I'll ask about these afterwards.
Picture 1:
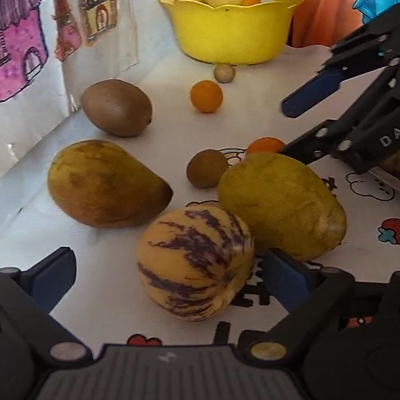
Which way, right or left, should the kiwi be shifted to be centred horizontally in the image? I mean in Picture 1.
Right.
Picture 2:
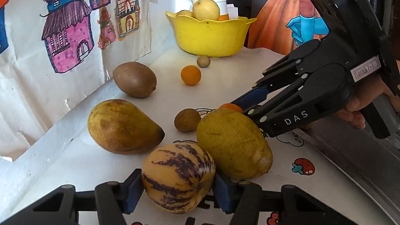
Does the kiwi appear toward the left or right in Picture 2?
Left.
